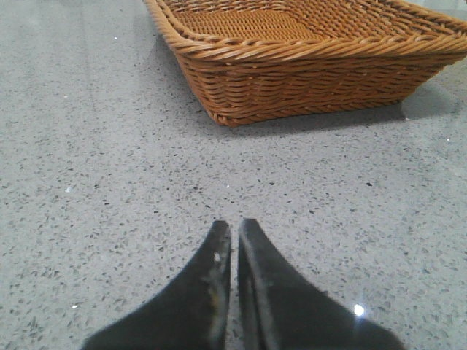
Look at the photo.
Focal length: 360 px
Input: State the lateral offset of the brown wicker basket near (x=306, y=80) with respect to the gripper tips.
(1) left 2.0 inches (2) right 2.0 inches
Output: (2) right 2.0 inches
Input: Find how much the brown wicker basket near (x=306, y=80) is above or below the end effector axis, per the wrist camera.
(1) up 1.5 inches (2) down 1.5 inches
Output: (1) up 1.5 inches
Input: What's the along-axis gap between the gripper tips and the brown wicker basket near (x=306, y=80)?
(1) 5.6 inches (2) 11.9 inches
Output: (1) 5.6 inches
